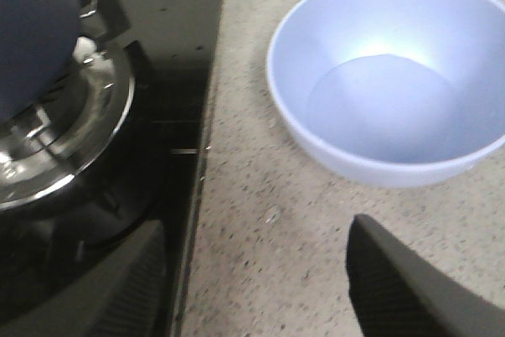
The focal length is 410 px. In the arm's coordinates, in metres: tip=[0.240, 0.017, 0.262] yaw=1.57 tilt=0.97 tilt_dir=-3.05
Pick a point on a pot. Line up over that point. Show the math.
Pot: pixel (22, 27)
Where the gripper would land: (299, 331)
Gap right in the picture ≈ -0.129 m
Gap up in the picture ≈ 0.141 m
Picture right, in the arm's axes = (cos(yaw), sin(yaw)) = (cos(1.57), sin(1.57)) = (0.001, 1.000)
Picture up, in the arm's axes = (-sin(yaw), cos(yaw)) = (-1.000, 0.001)
Move = gap right · picture right + gap up · picture up = -0.129 · (0.001, 1.000) + 0.141 · (-1.000, 0.001) = (-0.141, -0.129) m
Target = tip + move = (0.240, 0.017) + (-0.141, -0.129) = (0.099, -0.112) m
Length of the move = √((-0.141)² + (-0.129)²) = 0.191 m
Already lined up (within 0.02 m)? 0.191 ≥ 0.02, so no
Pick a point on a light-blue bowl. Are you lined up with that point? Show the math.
Light-blue bowl: pixel (399, 78)
Where the gripper would land: (299, 331)
Gap right in the picture ≈ 0.090 m
Gap up in the picture ≈ 0.164 m
Picture right, in the arm's axes = (cos(yaw), sin(yaw)) = (cos(1.57), sin(1.57)) = (0.001, 1.000)
Picture up, in the arm's axes = (-sin(yaw), cos(yaw)) = (-1.000, 0.001)
Move = gap right · picture right + gap up · picture up = 0.090 · (0.001, 1.000) + 0.164 · (-1.000, 0.001) = (-0.164, 0.090) m
Target = tip + move = (0.240, 0.017) + (-0.164, 0.090) = (0.076, 0.107) m
Length of the move = √((-0.164)² + 0.090²) = 0.187 m
Lined up (within 0.02 m)? 0.187 ≥ 0.02, so no
